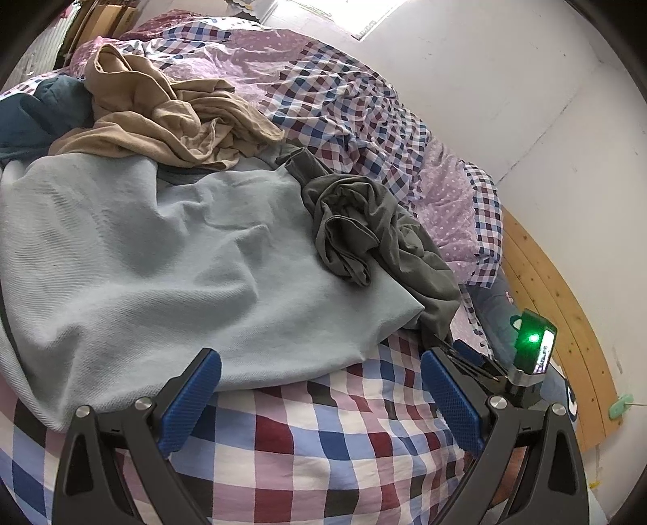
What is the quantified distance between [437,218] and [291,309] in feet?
2.17

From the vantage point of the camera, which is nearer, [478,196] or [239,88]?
[239,88]

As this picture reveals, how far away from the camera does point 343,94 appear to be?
1.758 feet

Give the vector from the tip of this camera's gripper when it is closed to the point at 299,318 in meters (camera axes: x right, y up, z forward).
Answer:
(-0.017, 0.000, 0.093)

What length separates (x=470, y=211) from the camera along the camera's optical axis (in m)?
0.69

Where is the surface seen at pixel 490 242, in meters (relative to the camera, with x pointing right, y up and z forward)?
(0.552, 0.121, 0.653)

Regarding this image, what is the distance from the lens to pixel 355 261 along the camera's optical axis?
30.3 centimetres

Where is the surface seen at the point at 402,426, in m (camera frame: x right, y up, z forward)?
(0.091, -0.157, 0.224)

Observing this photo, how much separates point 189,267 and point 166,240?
0.03 m

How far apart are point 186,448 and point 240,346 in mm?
82

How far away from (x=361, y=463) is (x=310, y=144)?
1.795 ft

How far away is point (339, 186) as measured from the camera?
33.9 cm

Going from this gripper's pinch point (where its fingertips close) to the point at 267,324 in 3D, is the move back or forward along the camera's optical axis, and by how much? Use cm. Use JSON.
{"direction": "forward", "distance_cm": 6.4}

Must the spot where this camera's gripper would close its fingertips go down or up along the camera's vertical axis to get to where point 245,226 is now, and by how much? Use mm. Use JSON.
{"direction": "up", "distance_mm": 89}

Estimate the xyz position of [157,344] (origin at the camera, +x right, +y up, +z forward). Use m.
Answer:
(-0.094, -0.038, 0.122)

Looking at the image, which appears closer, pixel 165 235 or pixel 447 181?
pixel 165 235

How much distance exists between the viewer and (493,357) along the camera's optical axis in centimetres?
62.4

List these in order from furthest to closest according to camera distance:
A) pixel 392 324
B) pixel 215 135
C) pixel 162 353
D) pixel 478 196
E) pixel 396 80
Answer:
pixel 396 80 > pixel 478 196 > pixel 215 135 > pixel 392 324 > pixel 162 353

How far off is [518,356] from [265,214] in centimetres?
29.6

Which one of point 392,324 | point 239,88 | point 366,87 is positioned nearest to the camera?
point 392,324

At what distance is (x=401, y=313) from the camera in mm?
272

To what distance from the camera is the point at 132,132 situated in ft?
0.51

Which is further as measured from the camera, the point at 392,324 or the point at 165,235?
the point at 392,324

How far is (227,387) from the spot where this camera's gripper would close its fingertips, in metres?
0.06

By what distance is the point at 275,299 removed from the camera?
22.7cm

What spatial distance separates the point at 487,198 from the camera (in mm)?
682

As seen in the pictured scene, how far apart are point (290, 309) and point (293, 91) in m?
0.56
